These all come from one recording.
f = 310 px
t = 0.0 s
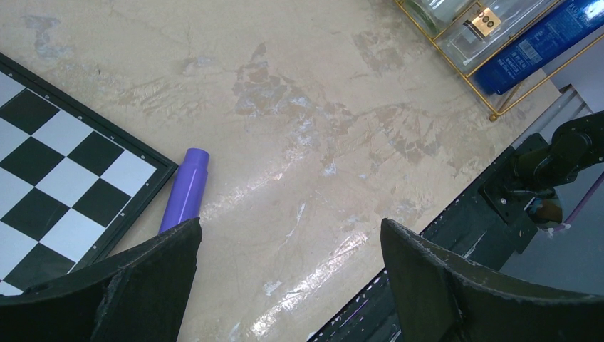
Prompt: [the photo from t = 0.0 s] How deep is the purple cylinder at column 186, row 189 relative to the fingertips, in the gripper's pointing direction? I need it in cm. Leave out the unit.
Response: 11.2

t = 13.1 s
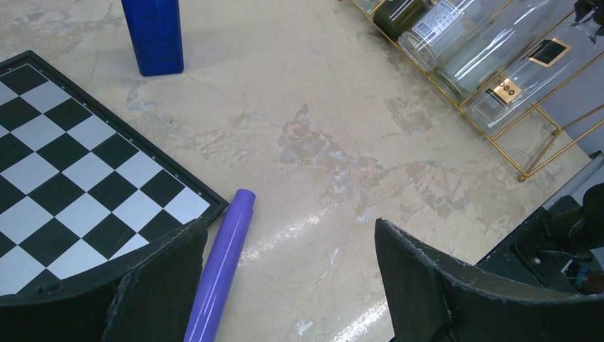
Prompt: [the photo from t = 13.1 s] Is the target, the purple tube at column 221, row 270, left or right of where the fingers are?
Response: left

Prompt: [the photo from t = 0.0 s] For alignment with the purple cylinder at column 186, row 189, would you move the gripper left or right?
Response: left

